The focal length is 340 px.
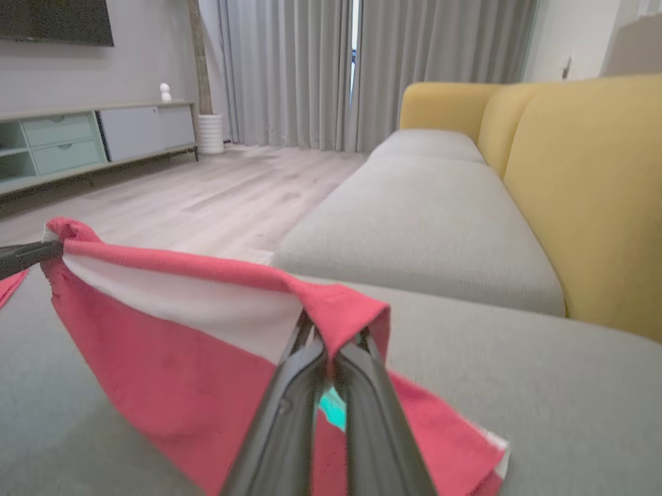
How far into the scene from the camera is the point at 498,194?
3.398 feet

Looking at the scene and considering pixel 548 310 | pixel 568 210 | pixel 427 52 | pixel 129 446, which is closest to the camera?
pixel 129 446

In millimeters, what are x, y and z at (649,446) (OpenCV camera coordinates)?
(262, 163, 257)

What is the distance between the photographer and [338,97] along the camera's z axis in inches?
138.67

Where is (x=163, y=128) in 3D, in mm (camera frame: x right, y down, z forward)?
(-1257, -897, 2603)

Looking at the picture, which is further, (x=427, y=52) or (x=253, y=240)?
(x=427, y=52)

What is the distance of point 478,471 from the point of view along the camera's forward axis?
8.53 inches

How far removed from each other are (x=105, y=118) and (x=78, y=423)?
240.8 cm

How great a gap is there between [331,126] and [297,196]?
177.2 centimetres

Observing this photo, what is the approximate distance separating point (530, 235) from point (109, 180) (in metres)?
2.68

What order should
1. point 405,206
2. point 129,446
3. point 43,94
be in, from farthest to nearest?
1. point 43,94
2. point 405,206
3. point 129,446

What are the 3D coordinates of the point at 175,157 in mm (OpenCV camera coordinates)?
(-1457, -847, 3237)

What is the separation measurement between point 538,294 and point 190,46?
3668 mm

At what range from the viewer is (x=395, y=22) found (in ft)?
10.38

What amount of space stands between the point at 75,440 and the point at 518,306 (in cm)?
61.4

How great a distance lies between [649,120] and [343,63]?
3.31m

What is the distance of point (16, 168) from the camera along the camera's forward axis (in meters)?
1.82

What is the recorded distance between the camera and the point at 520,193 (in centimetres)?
109.2

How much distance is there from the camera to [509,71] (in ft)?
10.01

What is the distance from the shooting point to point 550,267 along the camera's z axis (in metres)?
0.64

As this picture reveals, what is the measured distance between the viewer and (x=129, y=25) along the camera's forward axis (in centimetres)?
261.5

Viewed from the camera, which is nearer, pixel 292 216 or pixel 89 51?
pixel 292 216

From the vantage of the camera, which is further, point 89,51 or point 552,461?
point 89,51
